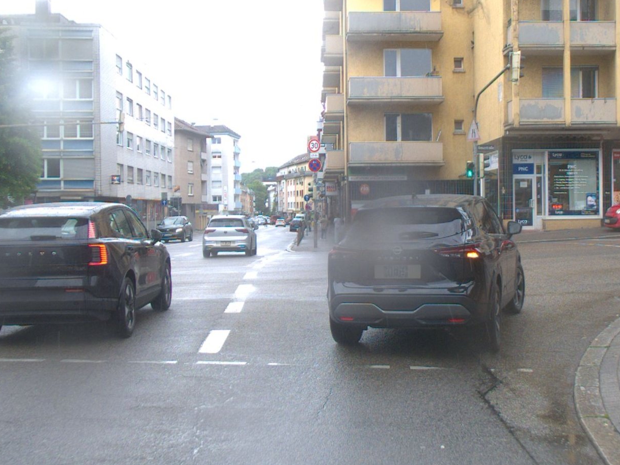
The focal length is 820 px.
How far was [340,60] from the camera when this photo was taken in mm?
44373

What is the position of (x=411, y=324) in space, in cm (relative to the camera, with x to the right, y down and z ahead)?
(99, 86, 803)

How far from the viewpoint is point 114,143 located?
6533 centimetres

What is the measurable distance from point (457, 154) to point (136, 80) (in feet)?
139

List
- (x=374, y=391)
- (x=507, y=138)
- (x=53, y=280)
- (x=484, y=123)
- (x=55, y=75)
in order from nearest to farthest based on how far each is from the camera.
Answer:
(x=374, y=391)
(x=53, y=280)
(x=507, y=138)
(x=484, y=123)
(x=55, y=75)

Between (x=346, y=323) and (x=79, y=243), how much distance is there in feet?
9.71

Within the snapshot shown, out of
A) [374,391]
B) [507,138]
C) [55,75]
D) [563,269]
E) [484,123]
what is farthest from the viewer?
[55,75]

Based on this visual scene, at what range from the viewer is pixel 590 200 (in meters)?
33.7

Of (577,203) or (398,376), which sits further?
(577,203)

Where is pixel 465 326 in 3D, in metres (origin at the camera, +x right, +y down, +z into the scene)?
(1.50, 0.86, 7.93)

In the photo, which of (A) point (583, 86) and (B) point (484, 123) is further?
(B) point (484, 123)

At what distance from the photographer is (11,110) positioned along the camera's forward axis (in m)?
44.9

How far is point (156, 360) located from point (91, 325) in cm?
99

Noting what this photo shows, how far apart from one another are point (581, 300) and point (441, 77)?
2727 centimetres

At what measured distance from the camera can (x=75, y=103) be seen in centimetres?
6151

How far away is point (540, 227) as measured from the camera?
112 feet

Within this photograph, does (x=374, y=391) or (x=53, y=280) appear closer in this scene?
(x=374, y=391)

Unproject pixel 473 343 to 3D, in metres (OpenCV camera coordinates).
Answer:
(1.63, 1.06, 8.20)

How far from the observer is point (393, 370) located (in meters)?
7.97

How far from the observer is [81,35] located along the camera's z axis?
61.3 meters

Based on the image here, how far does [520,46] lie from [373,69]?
9098 millimetres

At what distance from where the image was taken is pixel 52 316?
346 inches

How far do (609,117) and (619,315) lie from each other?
2321 cm
